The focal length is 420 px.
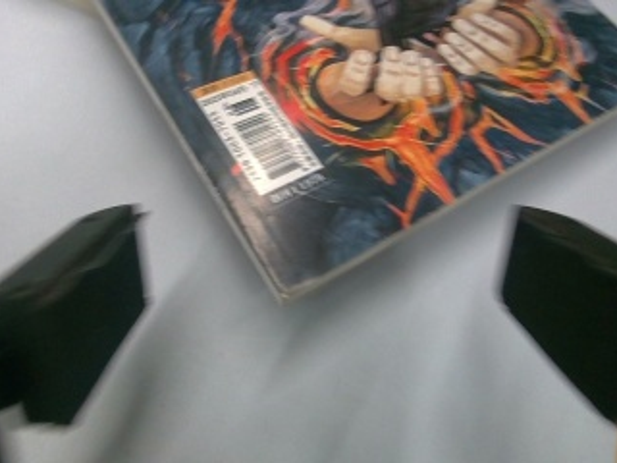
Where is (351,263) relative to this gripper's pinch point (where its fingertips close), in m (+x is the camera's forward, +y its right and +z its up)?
(0.004, 0.005, -0.007)

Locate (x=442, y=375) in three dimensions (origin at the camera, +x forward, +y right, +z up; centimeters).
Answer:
(12.0, 3.8, -4.1)

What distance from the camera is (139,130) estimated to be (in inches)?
5.44

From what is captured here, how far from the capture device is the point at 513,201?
152 mm

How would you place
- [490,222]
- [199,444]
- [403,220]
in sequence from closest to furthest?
[199,444], [403,220], [490,222]

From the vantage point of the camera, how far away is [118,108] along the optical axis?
140mm

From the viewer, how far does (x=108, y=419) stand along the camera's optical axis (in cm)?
10.0

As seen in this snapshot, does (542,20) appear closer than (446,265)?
No

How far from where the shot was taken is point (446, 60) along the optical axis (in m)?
0.15

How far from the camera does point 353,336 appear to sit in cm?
12.0

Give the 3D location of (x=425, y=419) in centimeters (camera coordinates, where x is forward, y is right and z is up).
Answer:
(11.3, 3.1, -5.1)

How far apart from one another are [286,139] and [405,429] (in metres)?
0.09

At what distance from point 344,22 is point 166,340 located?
0.411 feet

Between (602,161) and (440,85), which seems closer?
(440,85)

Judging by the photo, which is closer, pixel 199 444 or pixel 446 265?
pixel 199 444

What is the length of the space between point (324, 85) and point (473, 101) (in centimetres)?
5.3

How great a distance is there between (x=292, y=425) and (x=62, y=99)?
0.13m

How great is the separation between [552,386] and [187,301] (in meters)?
0.11

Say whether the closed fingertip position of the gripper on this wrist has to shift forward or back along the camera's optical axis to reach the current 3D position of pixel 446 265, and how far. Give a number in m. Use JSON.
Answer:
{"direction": "forward", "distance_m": 0.024}

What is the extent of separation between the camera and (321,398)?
11.1 cm

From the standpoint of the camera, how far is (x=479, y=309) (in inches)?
5.15

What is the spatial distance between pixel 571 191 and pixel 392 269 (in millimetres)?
83

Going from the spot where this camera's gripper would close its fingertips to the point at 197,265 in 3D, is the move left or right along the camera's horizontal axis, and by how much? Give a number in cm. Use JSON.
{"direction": "left", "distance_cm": 3.9}

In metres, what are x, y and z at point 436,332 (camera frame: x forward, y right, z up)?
(0.125, 0.038, -0.030)

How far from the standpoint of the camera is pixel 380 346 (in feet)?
0.39

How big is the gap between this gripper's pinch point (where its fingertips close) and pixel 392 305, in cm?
3.1

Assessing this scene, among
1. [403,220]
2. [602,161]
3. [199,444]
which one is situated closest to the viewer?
[199,444]
